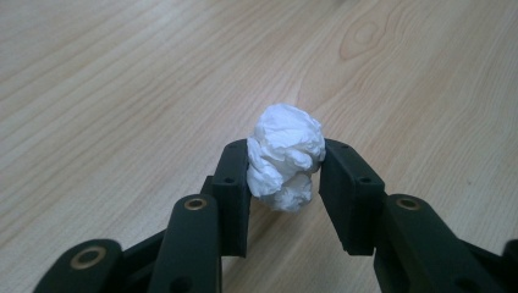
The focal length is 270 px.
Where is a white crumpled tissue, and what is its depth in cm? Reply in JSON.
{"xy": [285, 158], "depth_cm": 9.0}
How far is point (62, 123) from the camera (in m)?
0.13
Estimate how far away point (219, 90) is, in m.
0.15
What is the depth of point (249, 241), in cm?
12.1
